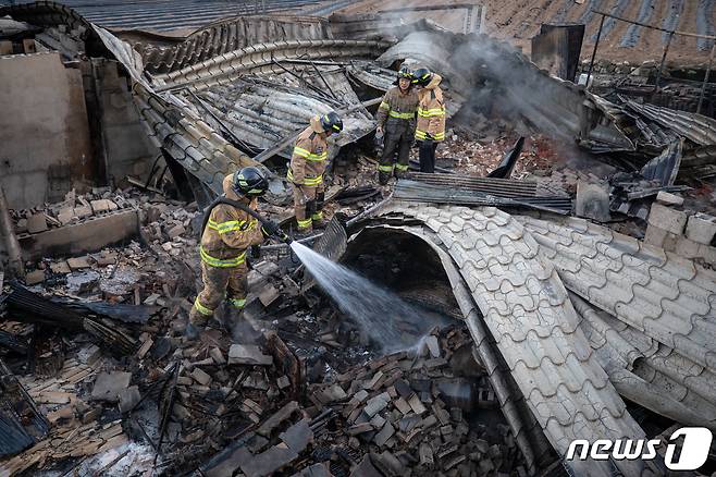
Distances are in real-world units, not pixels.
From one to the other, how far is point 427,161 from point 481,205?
4.32 meters

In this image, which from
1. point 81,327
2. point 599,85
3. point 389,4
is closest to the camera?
point 81,327

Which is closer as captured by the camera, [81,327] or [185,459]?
[185,459]

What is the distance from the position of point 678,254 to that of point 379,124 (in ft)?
19.4

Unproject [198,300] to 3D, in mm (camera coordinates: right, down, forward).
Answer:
(-1665, 642, 6066)

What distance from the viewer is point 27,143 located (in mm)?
8469

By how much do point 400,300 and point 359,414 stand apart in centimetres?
172

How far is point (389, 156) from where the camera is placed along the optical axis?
9.71 meters

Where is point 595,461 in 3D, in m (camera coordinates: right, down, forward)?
(1.57, 1.47, 3.85)

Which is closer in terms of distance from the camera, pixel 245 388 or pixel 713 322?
pixel 713 322

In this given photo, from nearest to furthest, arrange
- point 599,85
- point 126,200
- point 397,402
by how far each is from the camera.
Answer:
point 397,402 < point 126,200 < point 599,85

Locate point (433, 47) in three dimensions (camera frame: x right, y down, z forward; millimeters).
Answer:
(1598, -4035, 12273)

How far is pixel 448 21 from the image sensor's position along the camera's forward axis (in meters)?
14.9

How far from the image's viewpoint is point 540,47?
40.1ft

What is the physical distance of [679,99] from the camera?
38.9ft

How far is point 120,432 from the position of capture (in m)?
5.07

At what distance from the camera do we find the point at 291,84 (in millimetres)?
11234

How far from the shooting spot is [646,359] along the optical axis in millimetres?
4148

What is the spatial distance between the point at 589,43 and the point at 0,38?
17396mm

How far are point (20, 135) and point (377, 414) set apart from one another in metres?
6.77

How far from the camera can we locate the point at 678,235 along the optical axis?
431 centimetres

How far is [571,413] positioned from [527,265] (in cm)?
118

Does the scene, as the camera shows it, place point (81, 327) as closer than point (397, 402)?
No
